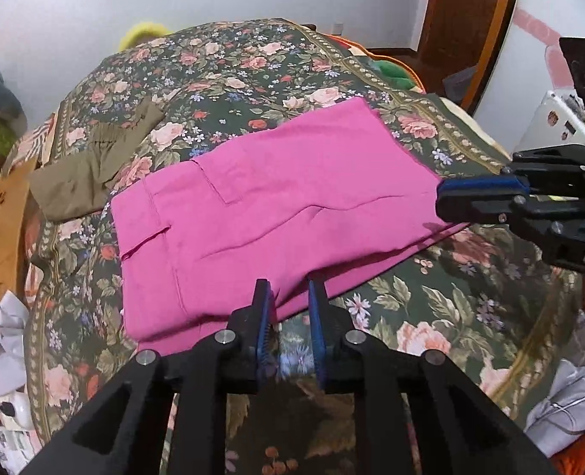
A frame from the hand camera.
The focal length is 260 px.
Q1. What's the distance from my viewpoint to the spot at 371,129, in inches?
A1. 11.9 in

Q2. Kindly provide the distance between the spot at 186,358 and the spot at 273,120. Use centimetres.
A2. 34.8 cm

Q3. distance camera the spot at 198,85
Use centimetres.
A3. 38.2 cm

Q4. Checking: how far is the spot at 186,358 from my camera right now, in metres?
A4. 0.072 m

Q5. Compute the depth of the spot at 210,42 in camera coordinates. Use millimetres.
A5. 519 mm

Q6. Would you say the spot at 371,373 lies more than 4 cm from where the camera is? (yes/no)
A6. Yes

